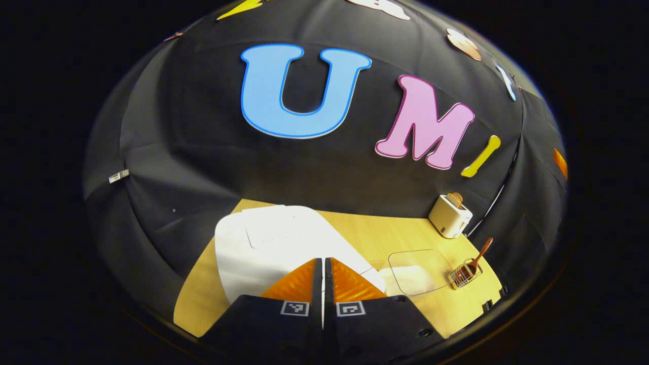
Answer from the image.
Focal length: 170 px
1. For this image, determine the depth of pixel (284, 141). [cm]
42.1 cm.
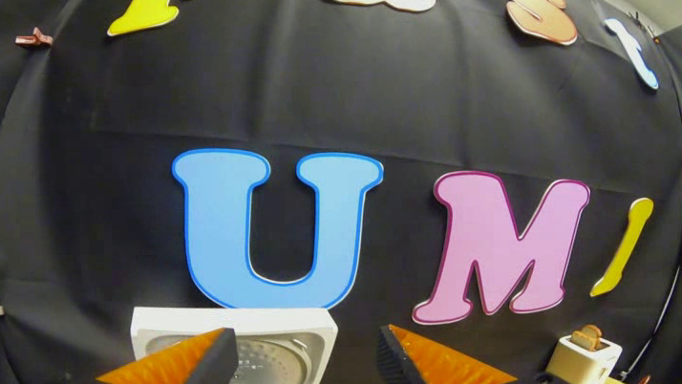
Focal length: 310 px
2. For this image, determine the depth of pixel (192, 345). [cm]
11.2 cm.
